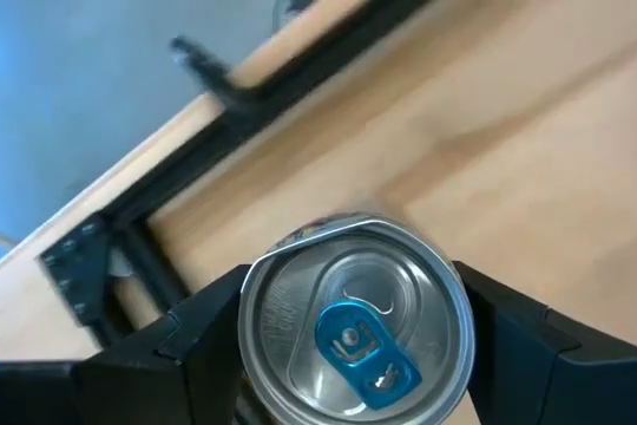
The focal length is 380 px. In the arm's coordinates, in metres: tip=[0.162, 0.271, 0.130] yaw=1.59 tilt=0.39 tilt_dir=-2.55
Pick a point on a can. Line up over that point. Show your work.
Can: at (358, 320)
Where the gripper would land: (346, 282)
Error right in the image ~ 0.007 m
Error up in the image ~ -0.002 m
Image right, in the arm's axes = (cos(yaw), sin(yaw)) = (cos(1.59), sin(1.59)) = (-0.019, 1.000)
Image up, in the arm's axes = (-sin(yaw), cos(yaw)) = (-1.000, -0.019)
Move = error right * image right + error up * image up = 0.007 * (-0.019, 1.000) + (-0.002) * (-1.000, -0.019) = (0.002, 0.007) m
New position = tip + move = (0.162, 0.271) + (0.002, 0.007) = (0.164, 0.278) m
Length of the move = sqrt(0.002**2 + 0.007**2) = 0.007 m
Lined up to begin with (within 0.02 m)? 0.007 < 0.02, so yes
